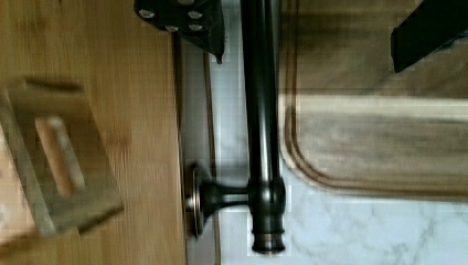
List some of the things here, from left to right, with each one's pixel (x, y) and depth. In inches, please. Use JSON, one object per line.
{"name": "small wooden box", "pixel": [56, 177], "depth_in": 6.0}
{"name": "wooden cutting board", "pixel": [123, 64], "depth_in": 7.7}
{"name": "dark bronze bar handle", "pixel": [263, 34], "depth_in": 9.2}
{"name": "wooden cutting board", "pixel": [350, 124], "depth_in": 11.6}

